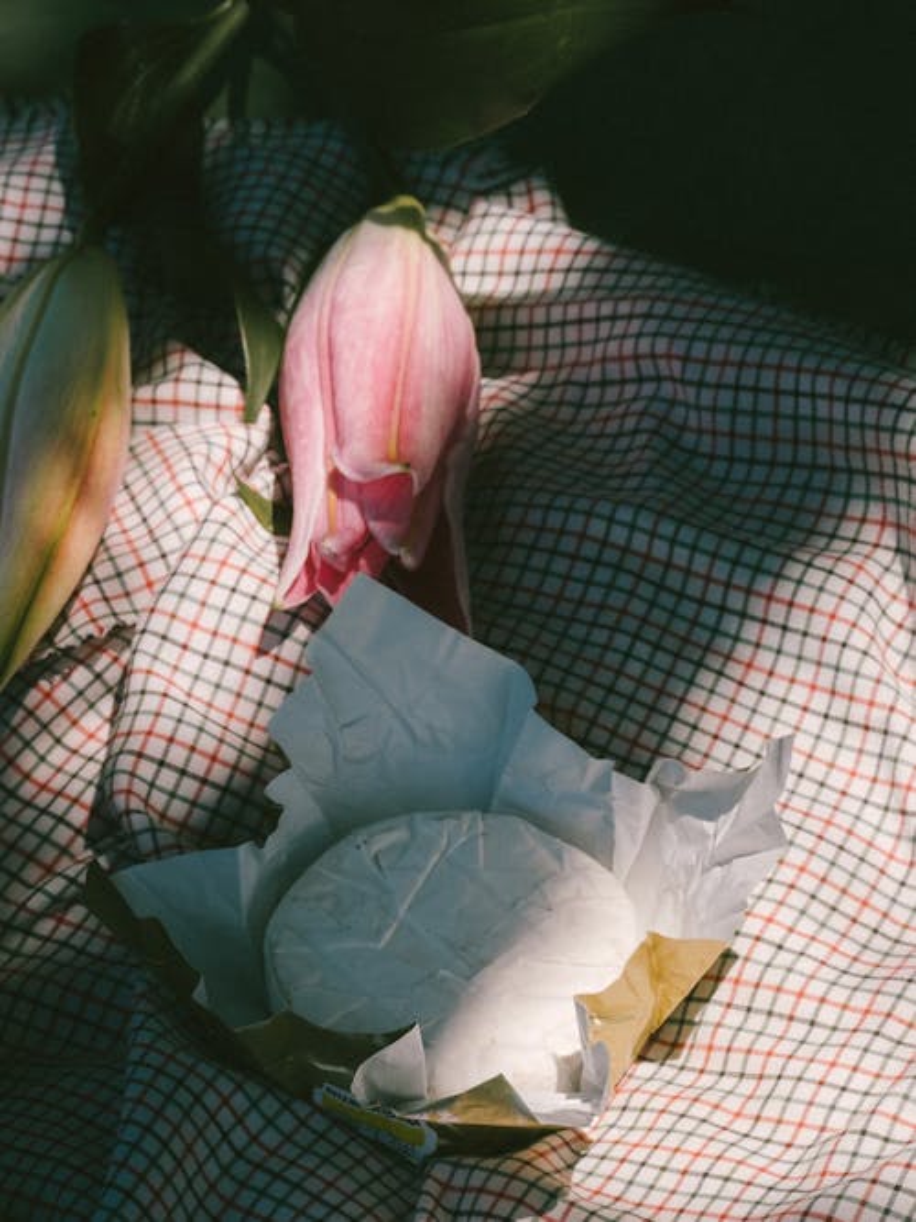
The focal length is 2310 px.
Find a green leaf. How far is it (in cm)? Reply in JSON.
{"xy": [257, 345], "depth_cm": 67.8}
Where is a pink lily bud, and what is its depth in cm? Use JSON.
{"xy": [378, 409], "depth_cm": 61.9}
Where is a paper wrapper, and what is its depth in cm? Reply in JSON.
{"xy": [444, 759], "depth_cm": 62.3}
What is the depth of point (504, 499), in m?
0.69
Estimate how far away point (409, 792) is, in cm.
62.5
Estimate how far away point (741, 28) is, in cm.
72.6
